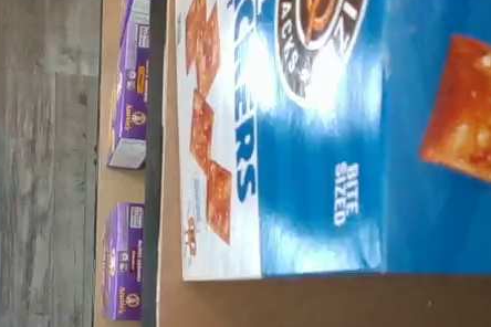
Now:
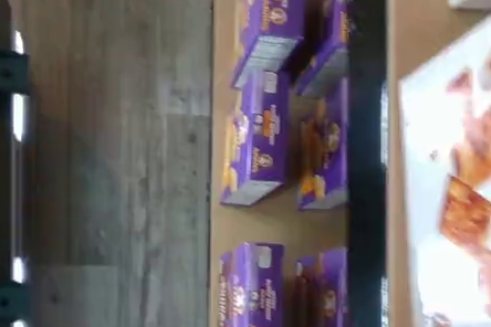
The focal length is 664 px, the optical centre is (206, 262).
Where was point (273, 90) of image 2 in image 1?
[147, 44]
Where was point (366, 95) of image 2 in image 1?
[158, 20]
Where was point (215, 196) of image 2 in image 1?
[101, 158]
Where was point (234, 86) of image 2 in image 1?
[122, 46]
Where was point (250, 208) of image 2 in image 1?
[136, 171]
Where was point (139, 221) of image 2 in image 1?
[25, 184]
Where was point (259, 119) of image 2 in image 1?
[132, 75]
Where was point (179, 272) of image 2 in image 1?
[67, 238]
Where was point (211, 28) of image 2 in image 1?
out of view
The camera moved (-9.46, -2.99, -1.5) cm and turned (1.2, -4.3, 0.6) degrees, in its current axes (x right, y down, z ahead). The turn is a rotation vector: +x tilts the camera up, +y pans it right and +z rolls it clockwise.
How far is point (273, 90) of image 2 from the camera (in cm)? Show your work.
Same point in image 1: (147, 44)
Lens distortion: small
Corrected for the turn = (147, 44) rotated by (-1.2, 4.3, -0.6) degrees = (195, 60)
Parallax in x = 195 - 273 = -78 px
Pixels from centre = 195 - 206 = -11 px
Depth = (focal length * move right - pixels from centre * move ahead) / parallax = (664 * (-9.46) - (-11) * (-1.5)) / (-78) = (-6281.44 - 16.5) / (-78) = -6297.94 / (-78) = 80.7 cm
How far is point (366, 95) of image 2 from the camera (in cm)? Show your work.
Same point in image 1: (158, 20)
Lens distortion: small
Corrected for the turn = (158, 20) rotated by (-1.2, 4.3, -0.6) degrees = (206, 37)
Parallax in x = 206 - 366 = -160 px
Pixels from centre = 206 - 206 = 0 px
Depth = (focal length * move right - pixels from centre * move ahead) / parallax = (664 * (-9.46) - 0 * (-1.5)) / (-160) = (-6281.44 - 0) / (-160) = -6281.44 / (-160) = 39.3 cm
